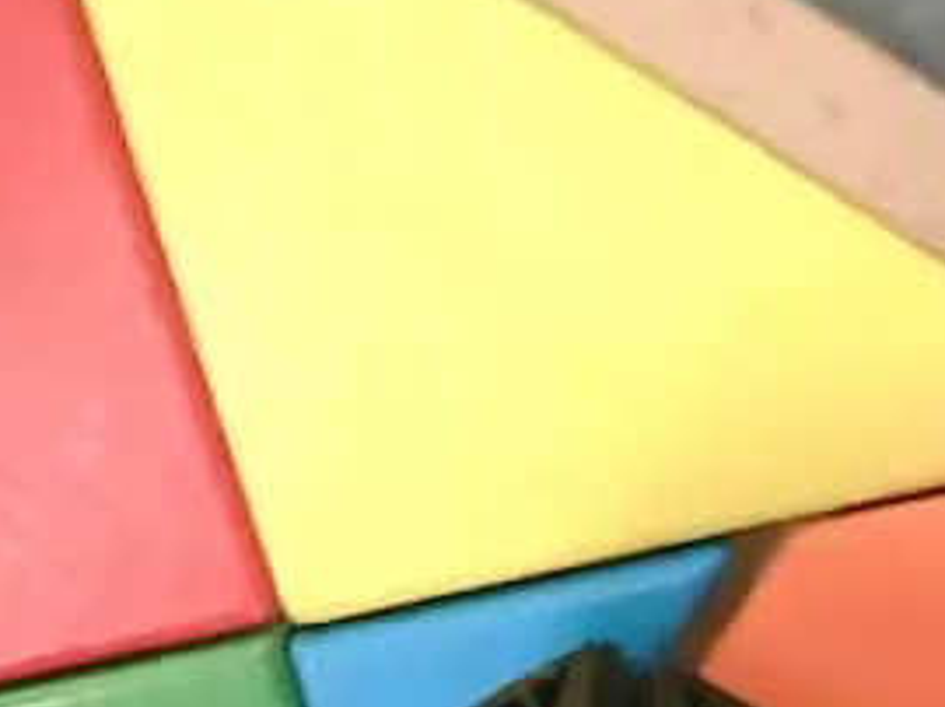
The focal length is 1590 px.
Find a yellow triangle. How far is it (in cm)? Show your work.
Pixel: (523, 316)
Edge pixels: (262, 542), (584, 38)
Span in pixels = sqrt((584 - 262)^2 + (542 - 38)^2) = 598 px
Real span ≈ 4.6 cm
Distance from the camera = focal length * real span / span in pixels = 1590 * 4.6 / 598 = 12.2 cm
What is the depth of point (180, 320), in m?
0.119
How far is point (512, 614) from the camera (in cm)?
12.6
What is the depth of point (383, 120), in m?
0.115
